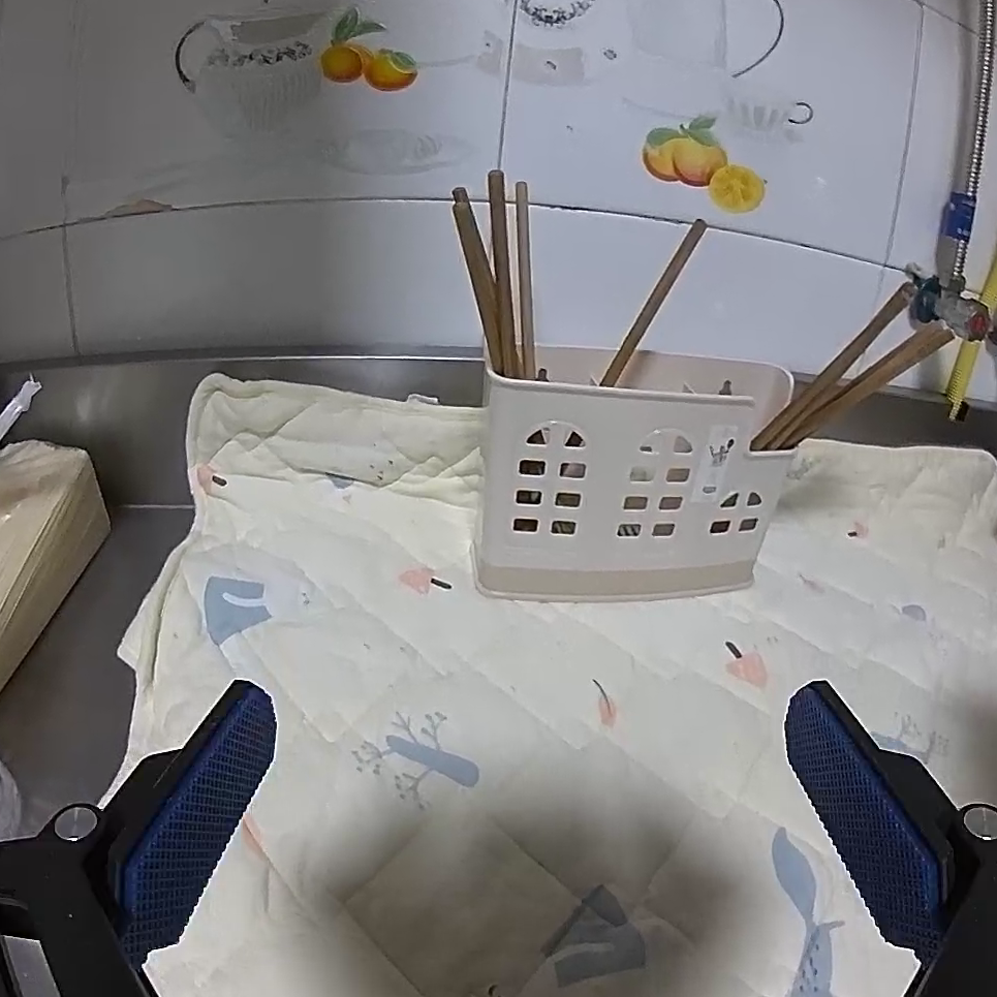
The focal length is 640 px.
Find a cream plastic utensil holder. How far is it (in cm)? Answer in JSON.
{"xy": [635, 490], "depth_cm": 35.7}
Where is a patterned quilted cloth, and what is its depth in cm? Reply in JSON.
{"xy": [532, 909], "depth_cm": 21.9}
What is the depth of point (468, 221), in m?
0.258
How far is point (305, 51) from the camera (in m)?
0.321
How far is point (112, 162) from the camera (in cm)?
33.0
